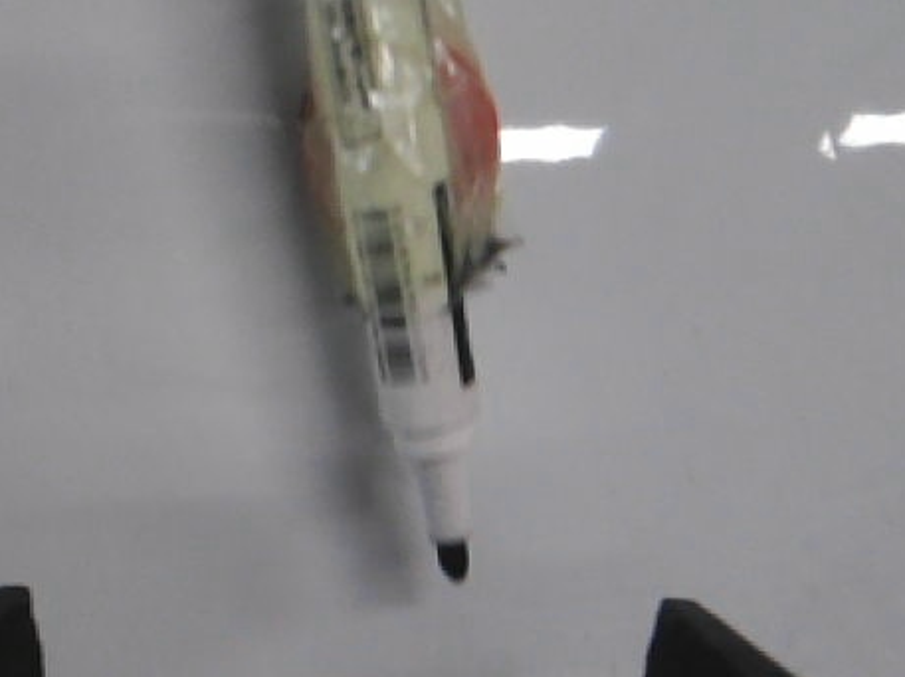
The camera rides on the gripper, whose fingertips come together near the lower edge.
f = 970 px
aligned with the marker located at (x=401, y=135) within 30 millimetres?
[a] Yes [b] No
[b] No

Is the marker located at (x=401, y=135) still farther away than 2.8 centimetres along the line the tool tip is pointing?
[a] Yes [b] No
[a] Yes

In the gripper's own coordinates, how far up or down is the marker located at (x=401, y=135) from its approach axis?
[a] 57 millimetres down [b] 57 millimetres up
[b] 57 millimetres up

